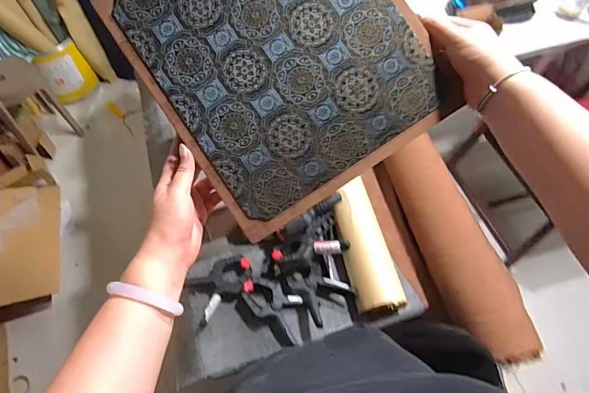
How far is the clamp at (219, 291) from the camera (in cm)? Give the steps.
Edges: (248, 258), (198, 331)
True size ≈ 19.4 cm
Size in the image = √((248 - 198)² + (331 - 258)²) = 88 px
Focal length ≈ 390 px
Depth = focal length × true size / size in the image = 390 × 19.4 / 88 = 86.0 cm
